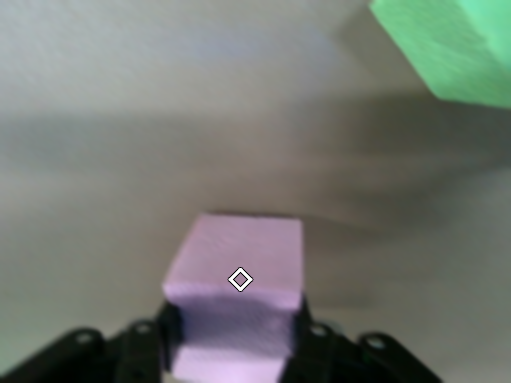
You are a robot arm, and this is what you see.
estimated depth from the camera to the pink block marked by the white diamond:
128 mm
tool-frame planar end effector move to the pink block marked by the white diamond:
right 3 mm, up 30 mm
